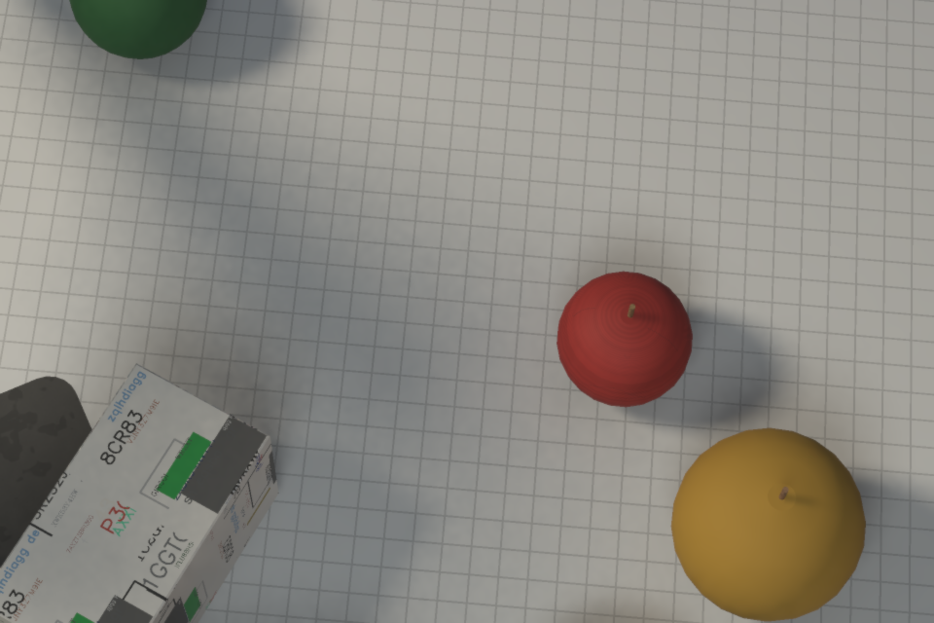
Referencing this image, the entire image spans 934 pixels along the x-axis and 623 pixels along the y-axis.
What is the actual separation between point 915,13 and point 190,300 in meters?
0.390

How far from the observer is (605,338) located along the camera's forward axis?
1019 mm

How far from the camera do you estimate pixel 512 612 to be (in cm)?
102.5

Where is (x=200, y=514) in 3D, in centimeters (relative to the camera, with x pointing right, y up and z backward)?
(-11.1, -8.5, -95.6)

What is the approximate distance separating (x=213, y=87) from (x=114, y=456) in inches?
9.22

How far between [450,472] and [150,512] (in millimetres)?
157

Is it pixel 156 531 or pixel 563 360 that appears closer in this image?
pixel 156 531

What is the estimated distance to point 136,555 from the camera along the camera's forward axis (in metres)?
0.948

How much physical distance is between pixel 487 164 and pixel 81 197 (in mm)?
196

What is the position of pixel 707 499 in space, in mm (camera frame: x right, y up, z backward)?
(103, -80, -977)

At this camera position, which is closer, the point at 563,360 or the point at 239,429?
the point at 239,429

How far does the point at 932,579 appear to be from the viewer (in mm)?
1037

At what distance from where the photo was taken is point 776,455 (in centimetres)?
97.9

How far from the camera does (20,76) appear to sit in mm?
1122

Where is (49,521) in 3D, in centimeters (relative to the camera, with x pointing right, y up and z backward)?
(-17.4, -8.7, -95.3)

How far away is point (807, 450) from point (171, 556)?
27.4cm

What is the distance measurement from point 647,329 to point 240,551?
0.681 feet

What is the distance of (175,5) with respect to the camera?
3.545 ft

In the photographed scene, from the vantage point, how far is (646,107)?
1.125m

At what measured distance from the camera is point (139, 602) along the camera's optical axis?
0.941 metres

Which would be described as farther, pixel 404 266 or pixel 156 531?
pixel 404 266
